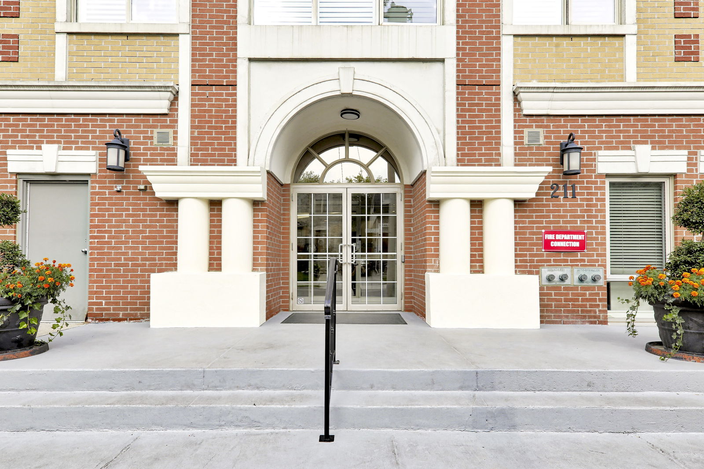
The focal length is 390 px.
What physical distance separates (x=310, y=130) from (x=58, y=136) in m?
3.57

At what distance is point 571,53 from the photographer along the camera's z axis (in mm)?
5457

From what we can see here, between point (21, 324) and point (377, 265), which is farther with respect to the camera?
point (377, 265)

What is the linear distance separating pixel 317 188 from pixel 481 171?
2795 millimetres

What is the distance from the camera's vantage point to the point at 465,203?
5.24m

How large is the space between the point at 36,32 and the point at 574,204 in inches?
313

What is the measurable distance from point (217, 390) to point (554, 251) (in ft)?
15.2

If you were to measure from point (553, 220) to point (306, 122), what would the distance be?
154 inches

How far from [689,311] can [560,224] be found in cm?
200

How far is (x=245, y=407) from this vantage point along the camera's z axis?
2.97m

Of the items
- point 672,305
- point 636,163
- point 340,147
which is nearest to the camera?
point 672,305

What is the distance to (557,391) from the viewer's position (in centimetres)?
320

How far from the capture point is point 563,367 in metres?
3.31

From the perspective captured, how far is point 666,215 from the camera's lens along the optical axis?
546 cm

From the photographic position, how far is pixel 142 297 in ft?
17.8

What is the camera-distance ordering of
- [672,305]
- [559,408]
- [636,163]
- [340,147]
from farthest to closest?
[340,147] > [636,163] > [672,305] > [559,408]

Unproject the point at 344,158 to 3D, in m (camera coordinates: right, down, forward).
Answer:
(-0.14, -1.34, 6.80)

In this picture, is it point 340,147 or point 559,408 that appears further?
point 340,147

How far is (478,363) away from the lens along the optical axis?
340cm

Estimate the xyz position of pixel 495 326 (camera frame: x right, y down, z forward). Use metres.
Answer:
(1.86, 1.19, 4.99)

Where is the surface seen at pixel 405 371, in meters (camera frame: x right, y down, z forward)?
(0.45, 1.14, 3.23)

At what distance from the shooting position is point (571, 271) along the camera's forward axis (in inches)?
211

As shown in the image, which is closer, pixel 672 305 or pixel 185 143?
pixel 672 305
